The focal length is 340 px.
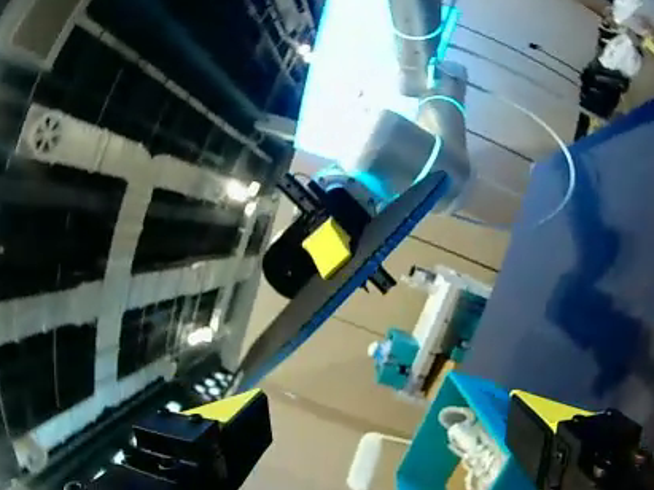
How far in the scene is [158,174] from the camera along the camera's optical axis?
4.264 meters

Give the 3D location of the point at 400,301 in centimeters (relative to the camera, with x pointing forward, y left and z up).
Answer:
(232.8, -51.6, -40.2)

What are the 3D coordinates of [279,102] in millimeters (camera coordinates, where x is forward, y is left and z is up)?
(5990, 989, 2696)

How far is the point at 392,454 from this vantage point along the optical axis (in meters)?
1.930

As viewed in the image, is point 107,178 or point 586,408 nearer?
point 586,408

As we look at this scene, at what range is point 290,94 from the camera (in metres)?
6.114

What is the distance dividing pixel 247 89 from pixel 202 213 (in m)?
2.175

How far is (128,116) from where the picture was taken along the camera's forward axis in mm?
3459

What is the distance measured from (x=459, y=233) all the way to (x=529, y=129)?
91.6cm

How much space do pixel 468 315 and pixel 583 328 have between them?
1.483m

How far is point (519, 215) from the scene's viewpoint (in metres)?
0.933

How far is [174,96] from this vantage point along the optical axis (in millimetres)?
3951

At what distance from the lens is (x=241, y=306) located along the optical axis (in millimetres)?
6691

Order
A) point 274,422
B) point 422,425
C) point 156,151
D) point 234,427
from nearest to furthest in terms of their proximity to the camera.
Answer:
point 234,427
point 422,425
point 274,422
point 156,151

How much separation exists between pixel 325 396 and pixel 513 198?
211.9cm

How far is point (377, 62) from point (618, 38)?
174.4 cm

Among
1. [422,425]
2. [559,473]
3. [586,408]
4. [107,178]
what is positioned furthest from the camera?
[107,178]

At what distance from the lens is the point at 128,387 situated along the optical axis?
466.8 centimetres

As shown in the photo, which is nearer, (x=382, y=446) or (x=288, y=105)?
(x=382, y=446)

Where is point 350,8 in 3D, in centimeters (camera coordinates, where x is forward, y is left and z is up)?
(138.3, -5.8, 118.4)

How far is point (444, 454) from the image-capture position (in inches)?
25.00

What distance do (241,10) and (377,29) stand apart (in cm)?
399.7

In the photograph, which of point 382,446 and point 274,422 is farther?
point 274,422
